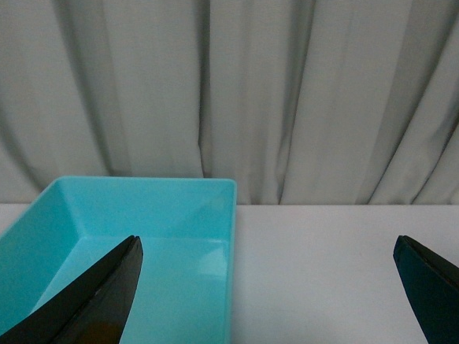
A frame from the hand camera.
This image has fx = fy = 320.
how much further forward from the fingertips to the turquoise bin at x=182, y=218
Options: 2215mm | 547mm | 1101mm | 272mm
272mm

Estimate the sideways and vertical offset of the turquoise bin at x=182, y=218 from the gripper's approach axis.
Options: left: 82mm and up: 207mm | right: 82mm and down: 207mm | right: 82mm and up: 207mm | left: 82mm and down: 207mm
left: 82mm and down: 207mm

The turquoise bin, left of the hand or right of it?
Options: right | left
left

